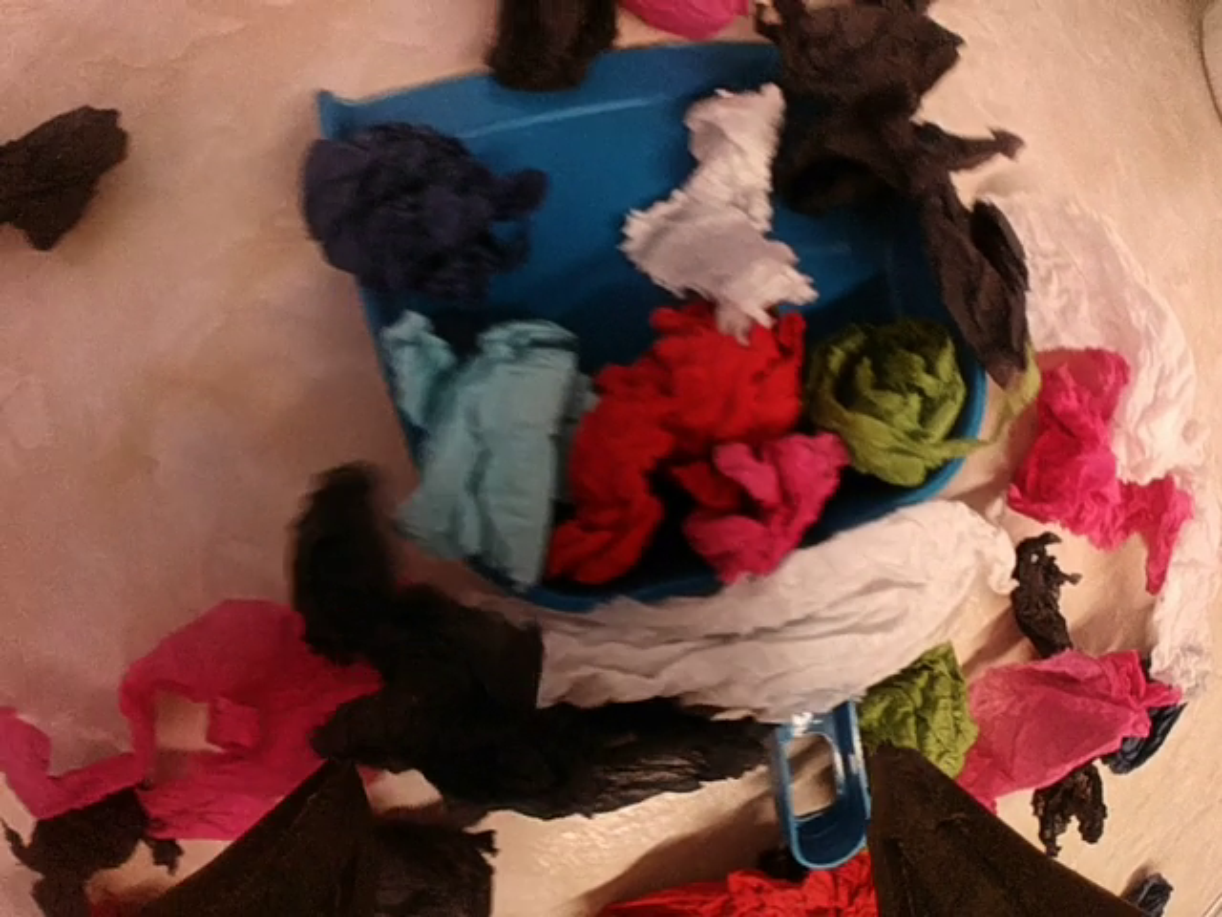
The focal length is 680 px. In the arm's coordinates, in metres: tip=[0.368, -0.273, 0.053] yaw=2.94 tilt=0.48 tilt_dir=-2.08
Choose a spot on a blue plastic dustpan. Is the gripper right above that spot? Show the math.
Blue plastic dustpan: pixel (825, 839)
Spot straight below the gripper: (609, 759)
Error right in the image ≈ 0.050 m
Error up in the image ≈ -0.036 m
Image right, in the arm's axes = (cos(yaw), sin(yaw)) = (cos(2.94), sin(2.94)) = (-0.980, 0.200)
Image up, in the arm's axes = (-sin(yaw), cos(yaw)) = (-0.200, -0.980)
Move = error right * image right + error up * image up = 0.050 * (-0.980, 0.200) + (-0.036) * (-0.200, -0.980) = (-0.042, 0.045) m
New position = tip + move = (0.368, -0.273) + (-0.042, 0.045) = (0.326, -0.228) m
Distance to move = sqrt((-0.042)^2 + 0.045^2) = 0.062 m
Lined up (within 0.02 m)? 0.062 >= 0.02, so no
